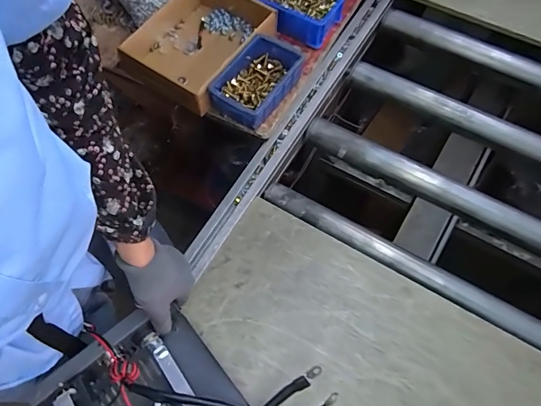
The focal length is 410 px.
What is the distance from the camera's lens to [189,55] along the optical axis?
0.728 meters

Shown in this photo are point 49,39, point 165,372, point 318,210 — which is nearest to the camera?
point 49,39

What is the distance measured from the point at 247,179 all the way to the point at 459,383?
0.411 metres

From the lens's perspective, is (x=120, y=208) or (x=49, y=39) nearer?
(x=49, y=39)

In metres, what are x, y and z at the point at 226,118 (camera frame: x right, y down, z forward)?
(-0.075, -0.138, 0.676)

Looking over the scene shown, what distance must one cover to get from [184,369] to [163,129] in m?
0.818

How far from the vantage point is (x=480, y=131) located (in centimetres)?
74.2

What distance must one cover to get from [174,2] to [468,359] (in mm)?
748

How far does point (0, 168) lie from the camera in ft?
0.649

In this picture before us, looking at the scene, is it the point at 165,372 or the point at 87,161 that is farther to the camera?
the point at 165,372

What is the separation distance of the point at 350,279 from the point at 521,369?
237mm

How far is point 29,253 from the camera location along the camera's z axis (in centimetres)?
23.0

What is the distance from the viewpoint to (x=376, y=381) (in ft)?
1.731

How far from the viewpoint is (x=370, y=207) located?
112.8 centimetres

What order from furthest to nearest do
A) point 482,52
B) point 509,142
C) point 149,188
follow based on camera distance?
1. point 482,52
2. point 509,142
3. point 149,188

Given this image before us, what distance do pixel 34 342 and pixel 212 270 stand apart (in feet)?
0.832

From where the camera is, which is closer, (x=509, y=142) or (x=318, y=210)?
(x=318, y=210)

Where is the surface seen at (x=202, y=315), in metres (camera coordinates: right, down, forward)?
(-0.096, 0.158, 0.556)

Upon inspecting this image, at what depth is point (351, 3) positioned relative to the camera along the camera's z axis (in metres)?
0.796

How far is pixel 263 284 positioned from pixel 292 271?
0.046 meters

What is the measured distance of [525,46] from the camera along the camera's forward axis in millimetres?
800

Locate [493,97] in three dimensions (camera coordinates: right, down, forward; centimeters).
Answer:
(47.7, -22.5, 94.2)

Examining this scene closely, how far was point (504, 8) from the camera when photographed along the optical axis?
2.699 feet
